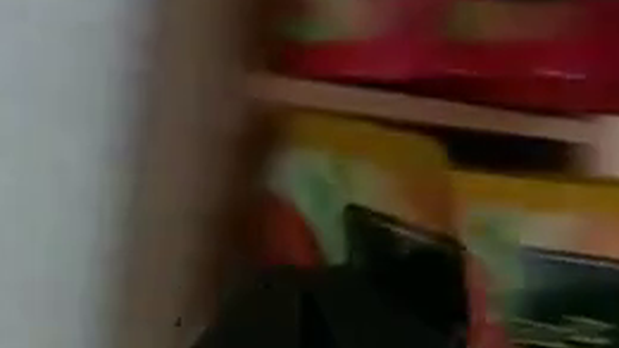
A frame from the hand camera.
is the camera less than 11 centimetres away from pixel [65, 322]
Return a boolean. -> False
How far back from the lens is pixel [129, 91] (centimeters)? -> 15.1
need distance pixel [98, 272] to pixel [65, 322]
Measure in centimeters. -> 1.2
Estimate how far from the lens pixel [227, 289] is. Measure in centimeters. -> 14.4
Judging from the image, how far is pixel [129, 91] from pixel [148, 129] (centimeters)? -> 0.9
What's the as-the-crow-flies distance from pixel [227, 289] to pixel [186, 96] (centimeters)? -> 3.8
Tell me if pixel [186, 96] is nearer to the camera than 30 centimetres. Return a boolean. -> True
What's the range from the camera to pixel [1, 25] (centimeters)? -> 13.8
